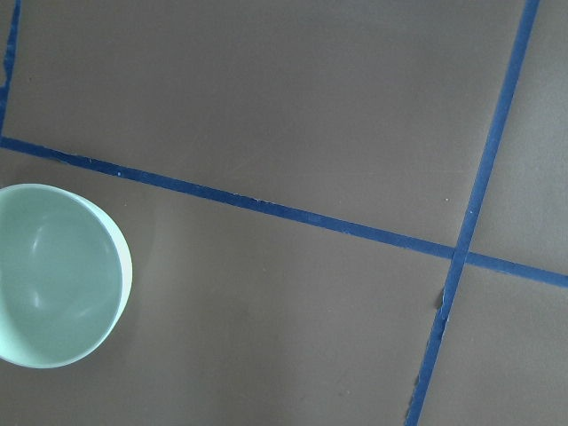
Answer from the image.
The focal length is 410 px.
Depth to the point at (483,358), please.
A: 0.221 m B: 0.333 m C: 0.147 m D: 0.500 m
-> B
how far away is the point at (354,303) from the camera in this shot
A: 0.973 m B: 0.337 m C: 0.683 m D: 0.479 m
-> B
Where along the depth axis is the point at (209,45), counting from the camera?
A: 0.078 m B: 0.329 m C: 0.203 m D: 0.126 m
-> B
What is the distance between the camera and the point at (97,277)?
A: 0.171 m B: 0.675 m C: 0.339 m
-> C
